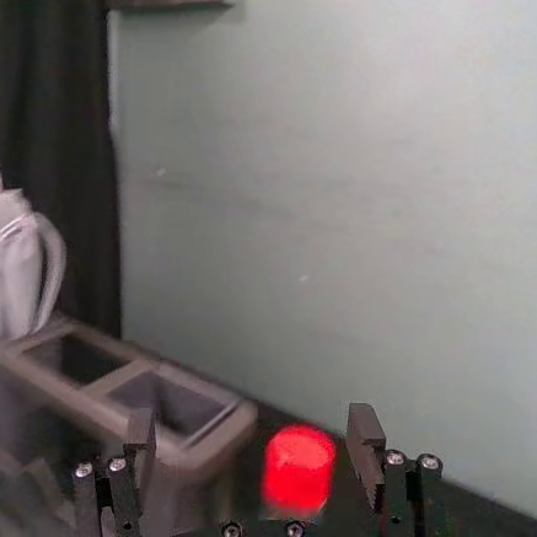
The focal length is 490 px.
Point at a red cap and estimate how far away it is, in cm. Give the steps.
Location: (297, 471)
Opposite edges: (266, 463), (331, 475)
Apparent size = √((331 - 266)² + (475 - 463)²) = 66 px
Actual size ≈ 2.9 cm
Distance from the camera = focal length · actual size / apparent size = 490 · 2.9 / 66 = 21.5 cm
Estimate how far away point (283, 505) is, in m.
0.22
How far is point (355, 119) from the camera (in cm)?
71.3
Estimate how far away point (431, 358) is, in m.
0.73
